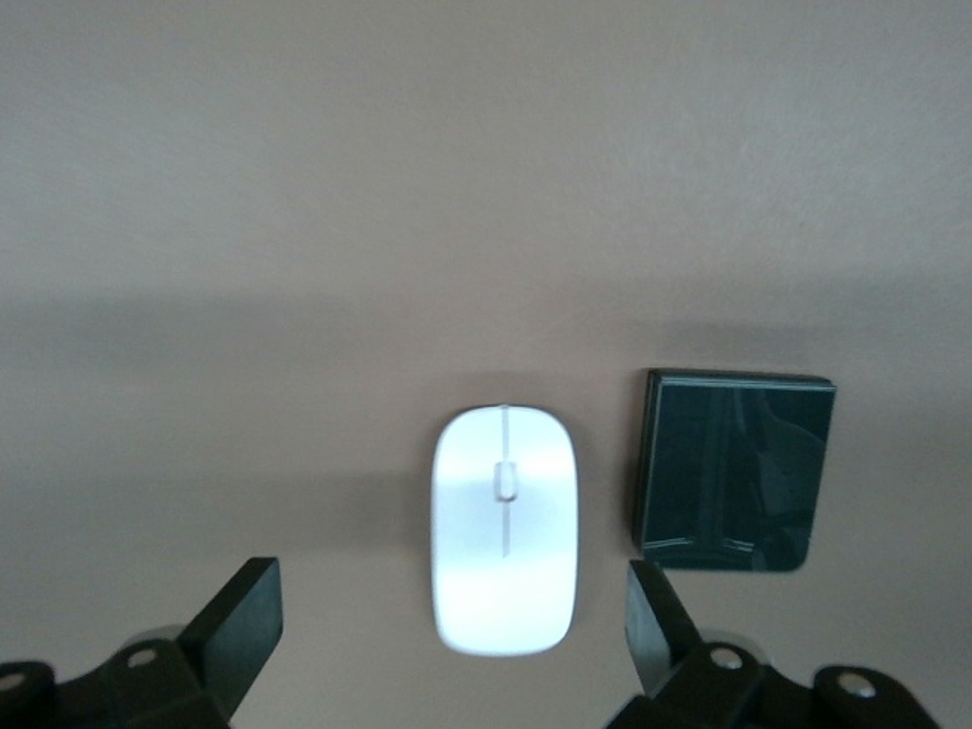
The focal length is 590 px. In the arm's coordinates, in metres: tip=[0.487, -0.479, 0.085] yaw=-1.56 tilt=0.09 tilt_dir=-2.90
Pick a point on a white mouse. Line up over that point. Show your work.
White mouse: pixel (504, 527)
Where the gripper would land: (460, 504)
Error right in the picture ~ 0.017 m
Error up in the picture ~ -0.010 m
Picture right, in the arm's axes = (cos(yaw), sin(yaw)) = (cos(-1.56), sin(-1.56)) = (0.011, -1.000)
Picture up, in the arm's axes = (-sin(yaw), cos(yaw)) = (1.000, 0.011)
Move = error right * picture right + error up * picture up = 0.017 * (0.011, -1.000) + (-0.010) * (1.000, 0.011) = (-0.010, -0.017) m
New position = tip + move = (0.487, -0.479) + (-0.010, -0.017) = (0.477, -0.496) m
Distance to move = sqrt((-0.010)**2 + (-0.017)**2) = 0.01972 m
Lined up to begin with (within 0.02 m)? 0.01972 < 0.02, so yes
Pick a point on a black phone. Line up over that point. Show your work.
Black phone: pixel (735, 470)
Where the gripper would land: (460, 504)
Error right in the picture ~ 0.109 m
Error up in the picture ~ 0.008 m
Picture right, in the arm's axes = (cos(yaw), sin(yaw)) = (cos(-1.56), sin(-1.56)) = (0.011, -1.000)
Picture up, in the arm's axes = (-sin(yaw), cos(yaw)) = (1.000, 0.011)
Move = error right * picture right + error up * picture up = 0.109 * (0.011, -1.000) + 0.008 * (1.000, 0.011) = (0.009, -0.109) m
New position = tip + move = (0.487, -0.479) + (0.009, -0.109) = (0.496, -0.588) m
Distance to move = sqrt(0.009**2 + (-0.109)**2) = 0.109 m
Lined up to begin with (within 0.02 m)? 0.109 >= 0.02, so no
